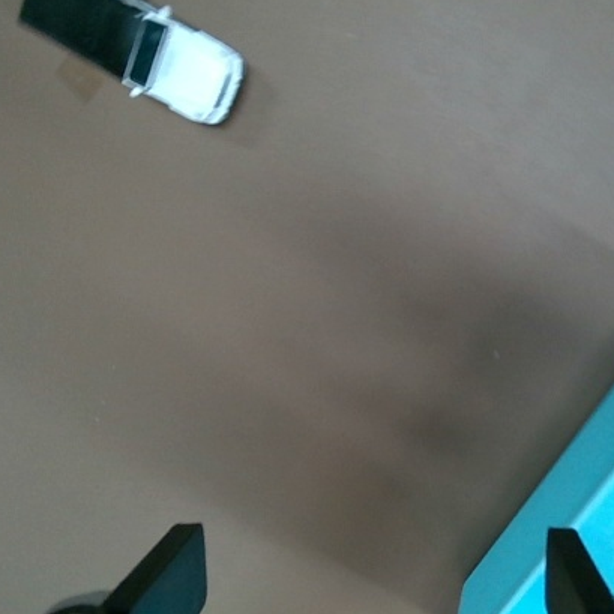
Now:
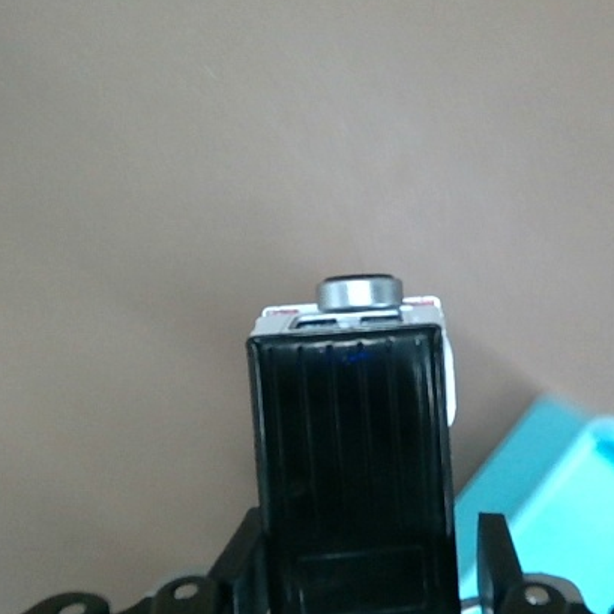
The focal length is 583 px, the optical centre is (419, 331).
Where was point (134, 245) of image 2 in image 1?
[308, 202]
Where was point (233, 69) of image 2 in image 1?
[370, 31]
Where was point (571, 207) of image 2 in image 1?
out of view
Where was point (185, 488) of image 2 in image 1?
[374, 400]
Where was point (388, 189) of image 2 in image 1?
[521, 119]
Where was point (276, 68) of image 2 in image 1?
[408, 21]
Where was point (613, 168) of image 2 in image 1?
out of view
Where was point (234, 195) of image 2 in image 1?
[385, 146]
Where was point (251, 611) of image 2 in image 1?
on the gripper
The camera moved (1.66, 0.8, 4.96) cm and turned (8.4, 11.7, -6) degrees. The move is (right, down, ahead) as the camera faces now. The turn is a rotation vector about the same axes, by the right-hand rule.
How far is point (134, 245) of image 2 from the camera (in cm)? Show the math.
Match in image 1: (308, 202)
Lens distortion: small
Without the rotation = (308, 202) rotated by (-8.4, -11.7, 6) degrees = (193, 267)
Parallax in x = 193 − 134 = 59 px
Pixels from centre = 193 − 419 = -226 px
Depth = (focal length × move right − pixels from centre × move ahead) ÷ parallax = (583 × 1.66 − (-226) × 4.96) ÷ 59 = (967.78 − (-1120.96)) ÷ 59 = 2088.74 ÷ 59 = 35.4 cm
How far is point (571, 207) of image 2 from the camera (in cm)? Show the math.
Match in image 1: out of view, so can't triangulate
Estimated depth ≈ 36.6 cm
